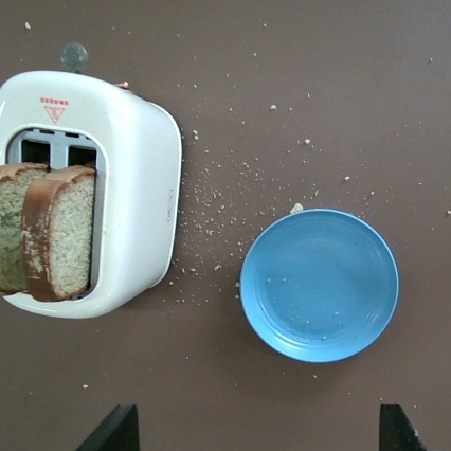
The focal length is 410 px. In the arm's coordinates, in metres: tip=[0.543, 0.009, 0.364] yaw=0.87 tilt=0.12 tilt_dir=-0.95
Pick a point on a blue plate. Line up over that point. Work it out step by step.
Blue plate: pixel (319, 277)
Where the gripper would land: (286, 249)
Gap right in the image ≈ 0.041 m
Gap up in the image ≈ -0.038 m
Image right, in the arm's axes = (cos(yaw), sin(yaw)) = (cos(0.87), sin(0.87)) = (0.645, 0.764)
Image up, in the arm's axes = (-sin(yaw), cos(yaw)) = (-0.764, 0.645)
Move = gap right × image right + gap up × image up = 0.041 × (0.645, 0.764) + (-0.038) × (-0.764, 0.645) = (0.055, 0.007) m
New position = tip + move = (0.543, 0.009) + (0.055, 0.007) = (0.598, 0.016) m
Distance to move = √(0.055² + 0.007²) = 0.055 m
Lined up before the move (within 0.02 m)? 0.055 ≥ 0.02, so no
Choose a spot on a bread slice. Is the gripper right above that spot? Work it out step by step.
Bread slice: pixel (60, 200)
Where the gripper would land: (286, 249)
Gap right in the image ≈ -0.163 m
Gap up in the image ≈ 0.077 m
Image right, in the arm's axes = (cos(yaw), sin(yaw)) = (cos(0.87), sin(0.87)) = (0.645, 0.764)
Image up, in the arm's axes = (-sin(yaw), cos(yaw)) = (-0.764, 0.645)
Move = gap right × image right + gap up × image up = -0.163 × (0.645, 0.764) + 0.077 × (-0.764, 0.645) = (-0.164, -0.075) m
New position = tip + move = (0.543, 0.009) + (-0.164, -0.075) = (0.379, -0.066) m
Distance to move = √((-0.164)² + (-0.075)²) = 0.180 m
Lined up (within 0.02 m)? 0.180 ≥ 0.02, so no
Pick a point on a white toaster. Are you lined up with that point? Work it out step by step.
White toaster: pixel (65, 119)
Where the gripper would land: (286, 249)
Gap right in the image ≈ -0.182 m
Gap up in the image ≈ 0.143 m
Image right, in the arm's axes = (cos(yaw), sin(yaw)) = (cos(0.87), sin(0.87)) = (0.645, 0.764)
Image up, in the arm's axes = (-sin(yaw), cos(yaw)) = (-0.764, 0.645)
Move = gap right × image right + gap up × image up = -0.182 × (0.645, 0.764) + 0.143 × (-0.764, 0.645) = (-0.227, -0.047) m
New position = tip + move = (0.543, 0.009) + (-0.227, -0.047) = (0.316, -0.038) m
Distance to move = √((-0.227)² + (-0.047)²) = 0.232 m
Lined up (within 0.02 m)? 0.232 ≥ 0.02, so no
